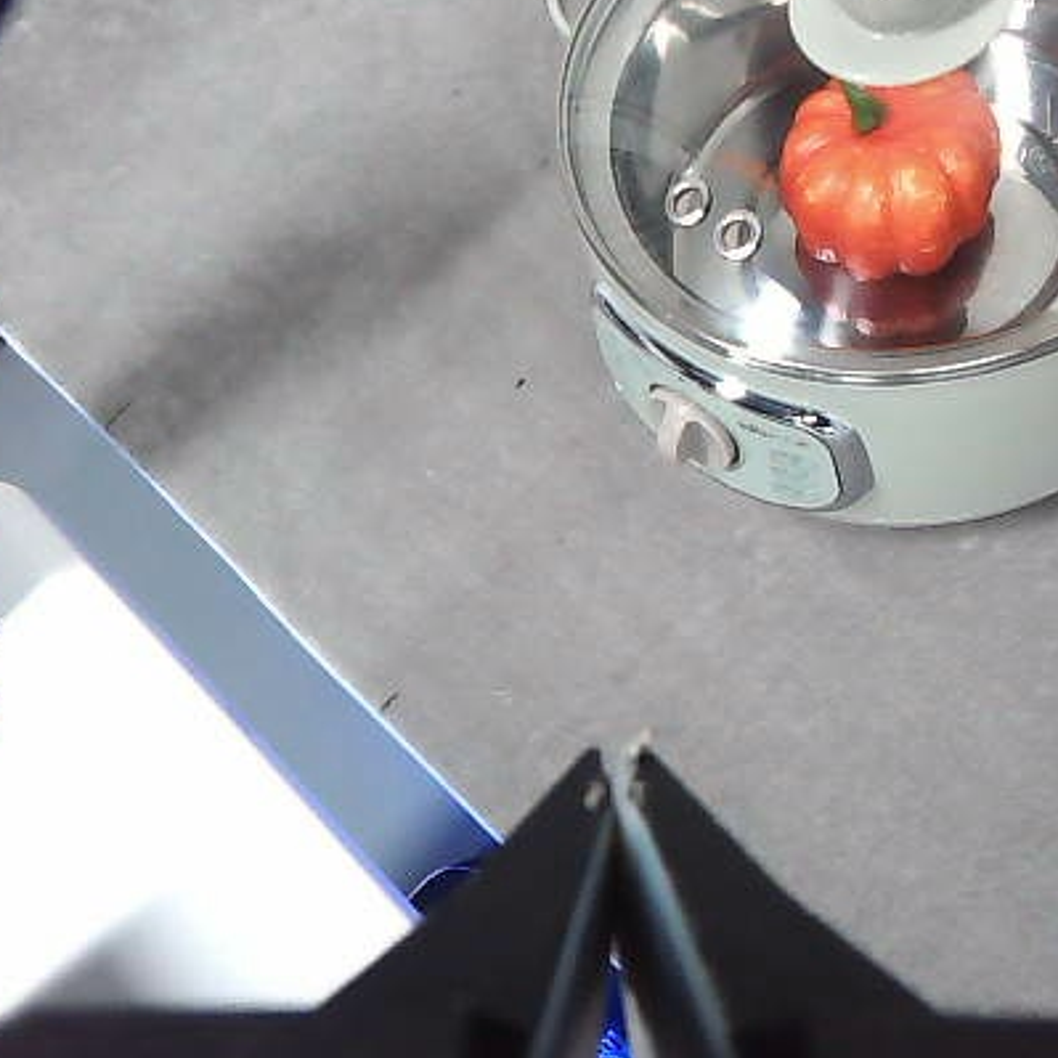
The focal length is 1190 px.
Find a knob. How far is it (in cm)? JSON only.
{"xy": [688, 433], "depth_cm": 42.0}
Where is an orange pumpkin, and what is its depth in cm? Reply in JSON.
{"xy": [889, 168], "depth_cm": 42.4}
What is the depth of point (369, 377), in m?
0.577
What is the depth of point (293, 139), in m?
0.645
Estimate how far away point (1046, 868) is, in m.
0.429
